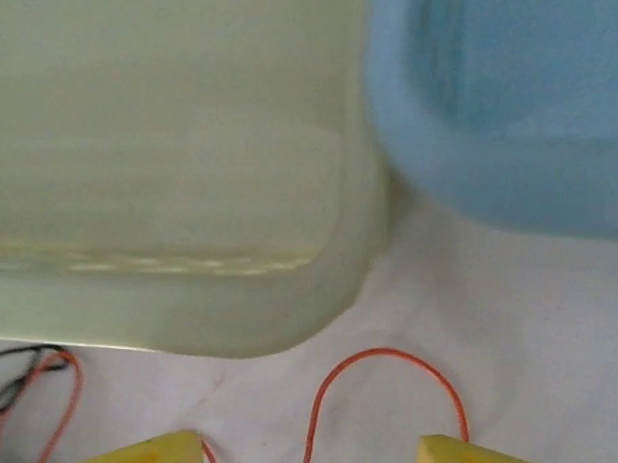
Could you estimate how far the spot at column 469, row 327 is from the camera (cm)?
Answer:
14.1cm
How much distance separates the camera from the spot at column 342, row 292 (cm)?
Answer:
6.8cm
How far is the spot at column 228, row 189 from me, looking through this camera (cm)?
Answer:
16.0cm
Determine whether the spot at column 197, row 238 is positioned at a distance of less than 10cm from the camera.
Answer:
no
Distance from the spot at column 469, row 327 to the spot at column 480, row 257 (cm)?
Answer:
1.9cm
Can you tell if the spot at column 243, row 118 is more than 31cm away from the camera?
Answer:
no
